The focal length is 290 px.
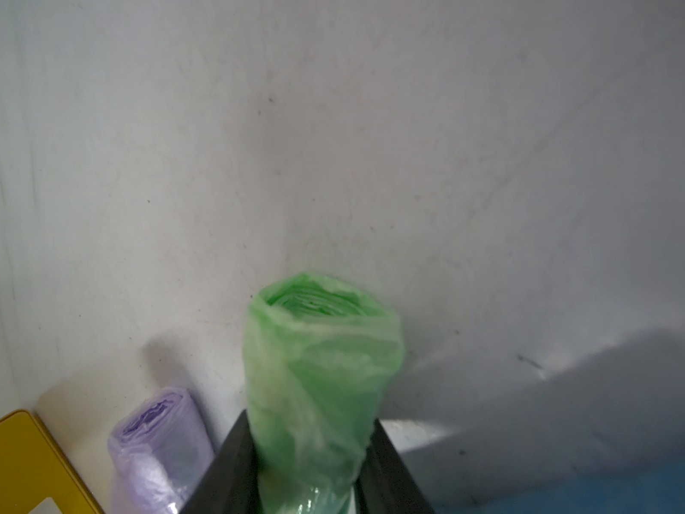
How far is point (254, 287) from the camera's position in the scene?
0.324 feet

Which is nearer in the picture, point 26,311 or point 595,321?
point 595,321

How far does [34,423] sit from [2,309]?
0.353ft

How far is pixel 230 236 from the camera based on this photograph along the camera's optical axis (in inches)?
3.79

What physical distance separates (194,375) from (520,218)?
0.136m

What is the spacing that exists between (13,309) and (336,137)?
0.894 ft

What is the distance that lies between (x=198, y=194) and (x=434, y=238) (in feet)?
0.256

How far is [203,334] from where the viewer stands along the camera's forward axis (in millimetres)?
116

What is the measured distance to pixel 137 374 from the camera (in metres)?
0.142

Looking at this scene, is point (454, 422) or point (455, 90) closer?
point (455, 90)

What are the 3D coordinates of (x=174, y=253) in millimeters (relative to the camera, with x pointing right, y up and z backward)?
(-68, 1, -107)

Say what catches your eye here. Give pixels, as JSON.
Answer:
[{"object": "light green roll", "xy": [323, 355]}]

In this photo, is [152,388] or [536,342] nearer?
[536,342]

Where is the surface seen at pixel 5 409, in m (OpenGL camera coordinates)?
(-0.359, -0.152, -0.262)

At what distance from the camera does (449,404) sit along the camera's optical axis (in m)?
0.088

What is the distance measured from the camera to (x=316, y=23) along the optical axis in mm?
71

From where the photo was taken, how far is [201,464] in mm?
124

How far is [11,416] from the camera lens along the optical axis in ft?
0.721
